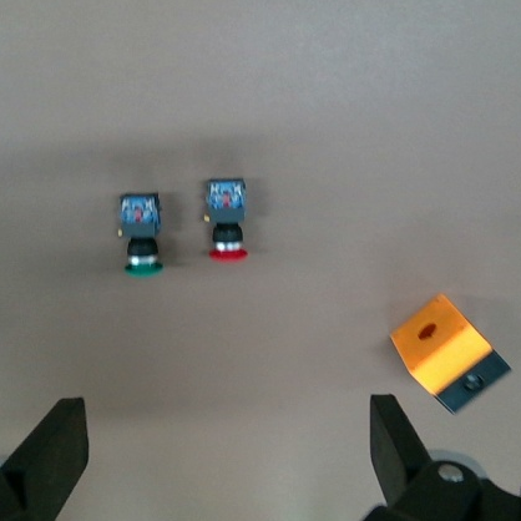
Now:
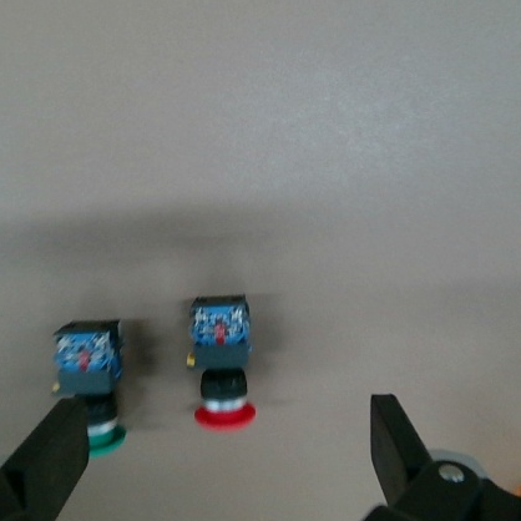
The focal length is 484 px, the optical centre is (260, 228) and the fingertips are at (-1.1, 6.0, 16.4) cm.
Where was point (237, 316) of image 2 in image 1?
[237, 190]
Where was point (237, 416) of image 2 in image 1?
[235, 254]
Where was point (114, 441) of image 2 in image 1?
[155, 268]
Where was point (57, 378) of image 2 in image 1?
[121, 226]
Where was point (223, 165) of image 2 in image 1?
[230, 89]
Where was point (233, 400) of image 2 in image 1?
[233, 243]
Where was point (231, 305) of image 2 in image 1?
[233, 182]
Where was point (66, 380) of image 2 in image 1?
[127, 228]
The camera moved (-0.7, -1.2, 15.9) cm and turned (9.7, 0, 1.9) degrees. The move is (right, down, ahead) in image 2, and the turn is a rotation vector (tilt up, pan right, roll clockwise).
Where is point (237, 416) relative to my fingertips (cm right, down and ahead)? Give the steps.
In image 1: (235, 254)
Lens distortion: small
Without the rotation = (235, 254) rotated by (-9.7, 0, -1.9) degrees = (237, 339)
Disparity in y = 339 - 416 = -77 px
Pixels from centre = 339 - 228 = 111 px
Depth = (focal length * move down - pixels from centre * move ahead) / disparity = (484 * (-1.2) - 111 * 15.9) / (-77) = (-580.8 - 1764.9) / (-77) = -2345.7 / (-77) = 30.5 cm
Right of the camera = (x - centre x) * depth / focal length = (237 - 260) * 30.5 / 484 = -1.4 cm
Down from the camera = (y - centre y) * depth / focal length = (416 - 228) * 30.5 / 484 = 11.8 cm
From the fingertips = (right, down, depth) - fingertips = (-1.4, 11.8, 30.5) - (-1.1, 6.0, 16.4) = (-0.3, 5.8, 14.1) cm
Would closing now pinch that exact spot? no
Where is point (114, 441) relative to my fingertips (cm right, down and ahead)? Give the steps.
In image 1: (155, 268)
Lens distortion: small
Without the rotation = (155, 268) rotated by (-9.7, 0, -1.9) degrees = (155, 356)
Disparity in y = 356 - 441 = -85 px
Pixels from centre = 356 - 228 = 128 px
Depth = (focal length * move down - pixels from centre * move ahead) / disparity = (484 * (-1.2) - 128 * 15.9) / (-85) = (-580.8 - 2035.2) / (-85) = -2616 / (-85) = 30.8 cm
Right of the camera: about -9.4 cm
Down from the camera: about 13.7 cm
From the fingertips = (right, down, depth) - fingertips = (-9.4, 13.7, 30.8) - (-1.1, 6.0, 16.4) = (-8.3, 7.7, 14.4) cm
Would closing now pinch that exact spot? no
